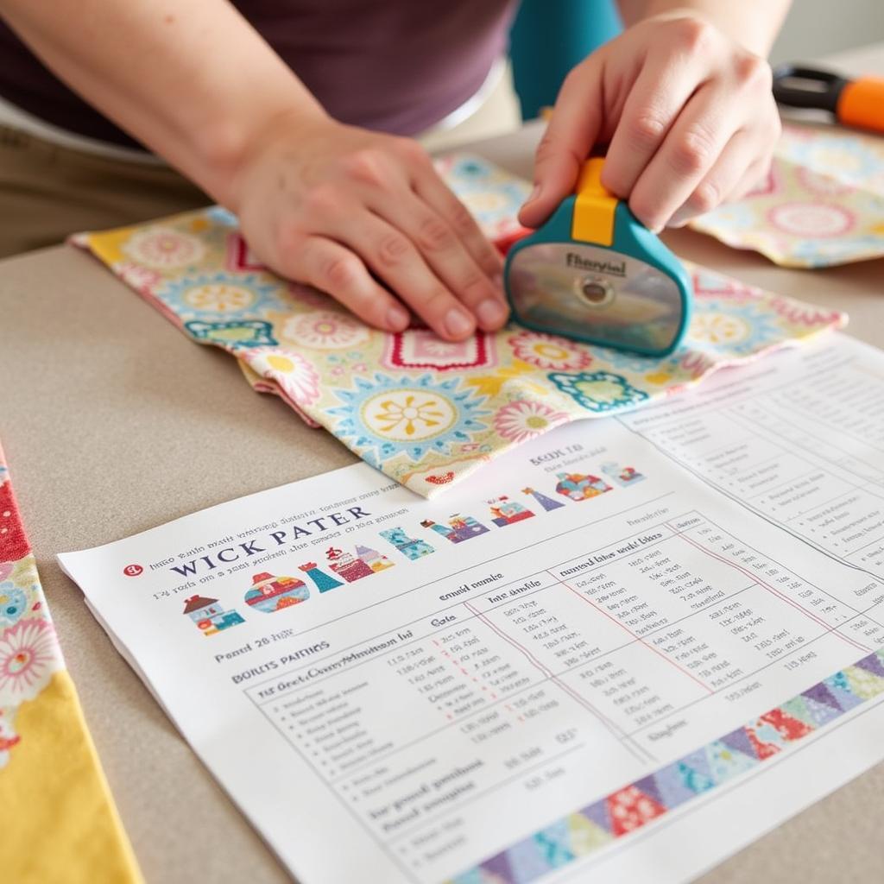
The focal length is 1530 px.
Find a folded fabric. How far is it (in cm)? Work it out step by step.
Location: (413, 368)
Edge pixels: (74, 241), (838, 325)
Size in the image = √((838 − 74)² + (325 − 241)²) = 769 px
Actual size ≈ 31.5 cm
Distance from the camera = focal length × actual size / size in the image = 1530 × 31.5 / 769 = 62.7 cm
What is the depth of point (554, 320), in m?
0.643
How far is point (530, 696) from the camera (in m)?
0.471
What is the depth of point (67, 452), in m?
0.572
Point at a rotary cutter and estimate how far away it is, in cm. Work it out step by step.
Location: (599, 276)
Edge pixels: (532, 233), (685, 331)
Size in the image = √((685 − 532)² + (331 − 233)²) = 182 px
Actual size ≈ 7.4 cm
Distance from the camera = focal length × actual size / size in the image = 1530 × 7.4 / 182 = 62.2 cm
